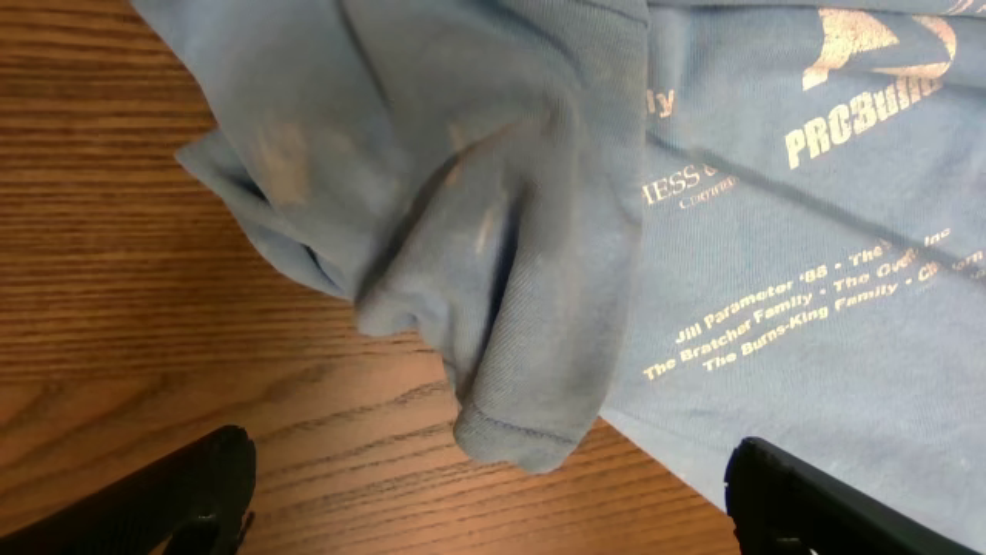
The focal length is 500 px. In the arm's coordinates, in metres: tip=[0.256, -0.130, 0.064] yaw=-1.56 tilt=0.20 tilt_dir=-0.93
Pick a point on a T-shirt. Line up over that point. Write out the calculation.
T-shirt: pixel (638, 191)
Going straight down, the gripper lands at: (468, 361)
Gap right in the picture: about 0.050 m
Gap up in the picture: about 0.040 m
Picture right, in the arm's axes = (cos(yaw), sin(yaw)) = (cos(-1.56), sin(-1.56)) = (0.011, -1.000)
Picture up, in the arm's axes = (-sin(yaw), cos(yaw)) = (1.000, 0.011)
Move = gap right * picture right + gap up * picture up = 0.050 * (0.011, -1.000) + 0.040 * (1.000, 0.011) = (0.041, -0.050) m
New position = tip + move = (0.256, -0.130) + (0.041, -0.050) = (0.297, -0.180) m
Distance to move = sqrt(0.041^2 + (-0.050)^2) = 0.065 m
Lined up before the move (within 0.02 m)? 0.065 >= 0.02, so no
